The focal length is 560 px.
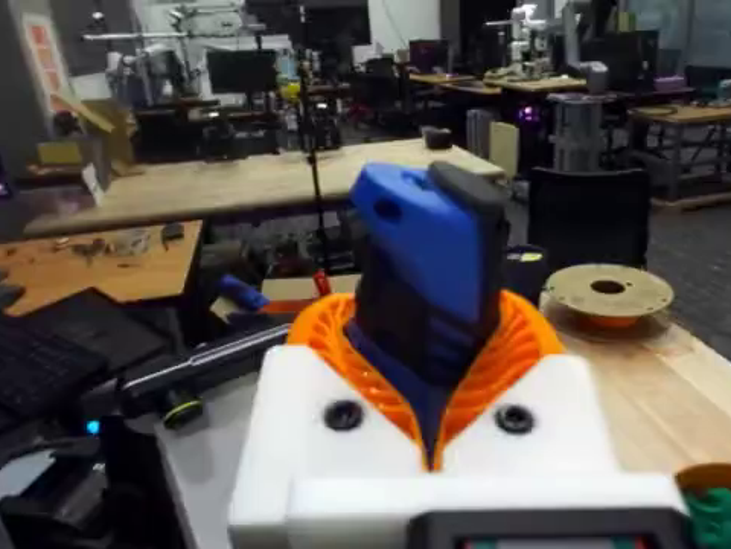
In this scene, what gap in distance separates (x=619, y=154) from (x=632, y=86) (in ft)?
1.667

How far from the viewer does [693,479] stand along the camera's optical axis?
0.463 m

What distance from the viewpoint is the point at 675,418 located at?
67.2 cm

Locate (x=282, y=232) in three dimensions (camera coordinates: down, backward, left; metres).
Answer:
(-0.196, -2.648, 0.383)

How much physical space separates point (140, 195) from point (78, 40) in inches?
103.02

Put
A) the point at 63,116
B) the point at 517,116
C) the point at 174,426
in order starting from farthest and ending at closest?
the point at 517,116
the point at 63,116
the point at 174,426

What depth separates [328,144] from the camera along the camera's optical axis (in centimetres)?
283.6

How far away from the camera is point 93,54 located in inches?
172.40

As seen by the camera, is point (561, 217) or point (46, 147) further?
point (46, 147)

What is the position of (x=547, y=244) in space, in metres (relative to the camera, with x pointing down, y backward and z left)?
(-0.103, -1.889, -0.633)

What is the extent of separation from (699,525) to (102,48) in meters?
5.006

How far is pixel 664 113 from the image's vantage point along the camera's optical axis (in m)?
3.686

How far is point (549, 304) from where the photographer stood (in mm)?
979

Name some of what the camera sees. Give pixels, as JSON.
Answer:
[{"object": "blue screwdriver", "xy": [425, 267]}]

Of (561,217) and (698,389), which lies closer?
(698,389)

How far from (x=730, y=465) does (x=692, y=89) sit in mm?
4413

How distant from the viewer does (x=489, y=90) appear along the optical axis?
4177 mm

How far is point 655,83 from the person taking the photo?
3.963 meters
